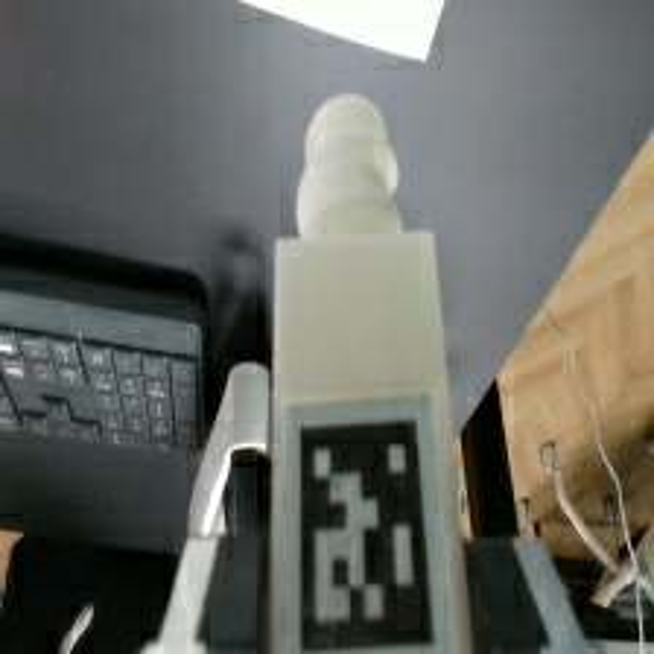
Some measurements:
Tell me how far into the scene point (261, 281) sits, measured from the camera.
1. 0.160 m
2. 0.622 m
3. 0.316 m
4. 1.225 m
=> 3.
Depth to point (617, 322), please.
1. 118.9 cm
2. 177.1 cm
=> 2.
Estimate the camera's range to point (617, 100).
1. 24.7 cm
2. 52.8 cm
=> 1.
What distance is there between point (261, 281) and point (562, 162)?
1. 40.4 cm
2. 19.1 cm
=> 2.
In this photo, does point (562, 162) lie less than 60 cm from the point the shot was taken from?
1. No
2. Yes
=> 2.
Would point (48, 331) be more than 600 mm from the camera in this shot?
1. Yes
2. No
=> 2.
